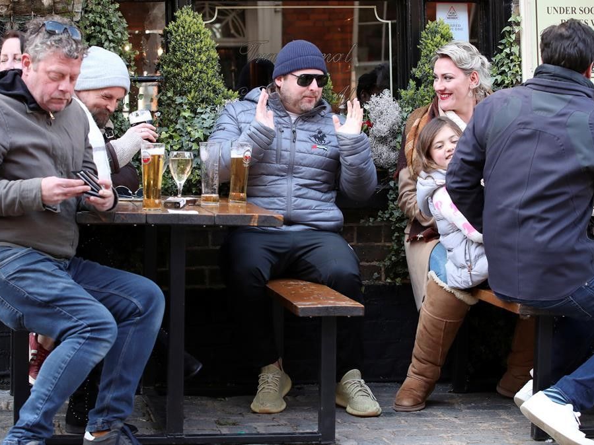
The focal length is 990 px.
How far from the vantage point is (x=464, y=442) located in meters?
4.14

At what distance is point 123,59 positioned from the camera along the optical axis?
505 cm

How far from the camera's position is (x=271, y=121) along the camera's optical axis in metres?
4.60

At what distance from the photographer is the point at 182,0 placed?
5.25 meters

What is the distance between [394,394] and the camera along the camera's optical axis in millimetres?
5118

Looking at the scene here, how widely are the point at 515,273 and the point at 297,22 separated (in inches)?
89.7

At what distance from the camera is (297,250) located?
4676mm

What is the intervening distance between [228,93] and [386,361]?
1672 millimetres

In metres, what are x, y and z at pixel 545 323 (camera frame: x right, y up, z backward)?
(1.01, -0.41, -4.04)

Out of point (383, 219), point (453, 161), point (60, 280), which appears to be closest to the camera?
point (60, 280)

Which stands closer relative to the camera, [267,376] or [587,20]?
[267,376]

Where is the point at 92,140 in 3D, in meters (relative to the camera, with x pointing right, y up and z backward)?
(-0.81, 0.33, -3.92)

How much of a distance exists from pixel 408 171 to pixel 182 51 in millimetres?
1308

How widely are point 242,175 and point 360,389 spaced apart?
119cm

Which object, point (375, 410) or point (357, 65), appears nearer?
point (375, 410)

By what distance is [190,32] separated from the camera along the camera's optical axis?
5.06 m

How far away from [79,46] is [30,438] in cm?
134

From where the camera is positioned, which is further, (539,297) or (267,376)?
(267,376)

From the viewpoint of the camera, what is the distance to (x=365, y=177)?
4.70 metres

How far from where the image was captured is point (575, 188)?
3762mm

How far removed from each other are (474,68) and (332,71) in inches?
37.0

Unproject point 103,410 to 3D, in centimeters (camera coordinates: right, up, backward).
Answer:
(-69, -67, -352)

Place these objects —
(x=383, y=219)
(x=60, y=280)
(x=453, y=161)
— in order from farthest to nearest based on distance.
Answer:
(x=383, y=219), (x=453, y=161), (x=60, y=280)
